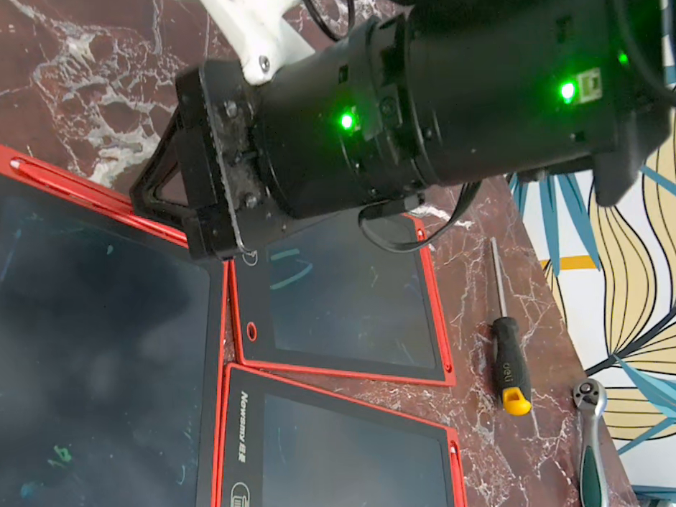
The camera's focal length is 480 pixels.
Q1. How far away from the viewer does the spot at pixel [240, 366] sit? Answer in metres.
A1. 0.276 metres.

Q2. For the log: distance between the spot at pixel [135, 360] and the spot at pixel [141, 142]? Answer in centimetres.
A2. 13.1 centimetres.

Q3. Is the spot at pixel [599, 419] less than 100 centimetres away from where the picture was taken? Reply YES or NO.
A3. YES.

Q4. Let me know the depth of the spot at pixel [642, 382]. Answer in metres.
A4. 0.697 metres.

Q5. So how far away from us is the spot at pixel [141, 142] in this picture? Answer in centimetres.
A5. 28.5 centimetres.

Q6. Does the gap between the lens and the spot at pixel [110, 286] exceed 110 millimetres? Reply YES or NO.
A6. YES.

